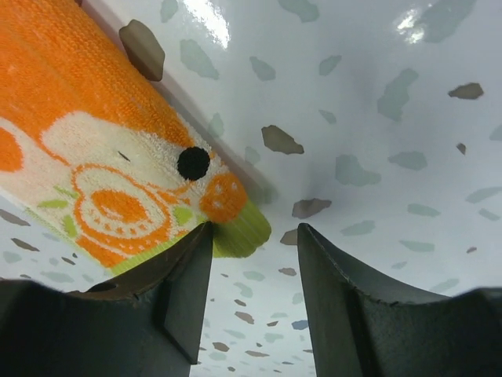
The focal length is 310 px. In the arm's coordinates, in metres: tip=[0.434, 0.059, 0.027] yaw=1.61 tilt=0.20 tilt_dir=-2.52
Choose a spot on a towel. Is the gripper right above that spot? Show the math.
Towel: pixel (102, 161)
Spot straight below the gripper: (255, 221)
Error right in the picture: about -0.073 m
Error up in the picture: about 0.029 m
Picture right, in the arm's axes = (cos(yaw), sin(yaw)) = (cos(1.61), sin(1.61)) = (-0.039, 0.999)
Picture up, in the arm's axes = (-sin(yaw), cos(yaw)) = (-0.999, -0.039)
Move = error right * picture right + error up * picture up = -0.073 * (-0.039, 0.999) + 0.029 * (-0.999, -0.039) = (-0.026, -0.074) m
Target = tip + move = (0.434, 0.059) + (-0.026, -0.074) = (0.408, -0.015) m
Distance to move = sqrt((-0.026)^2 + (-0.074)^2) = 0.078 m
Lined up (within 0.02 m)? 0.078 >= 0.02, so no
